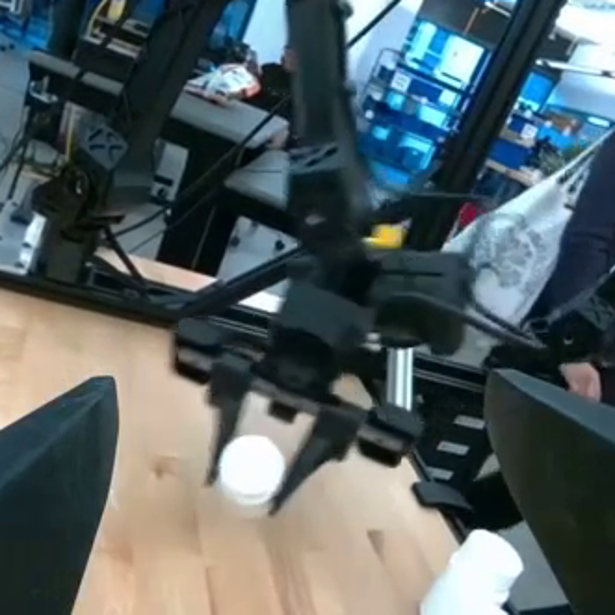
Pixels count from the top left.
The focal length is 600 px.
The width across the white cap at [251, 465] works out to 4.1 cm.
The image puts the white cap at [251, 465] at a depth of 37.5 cm.
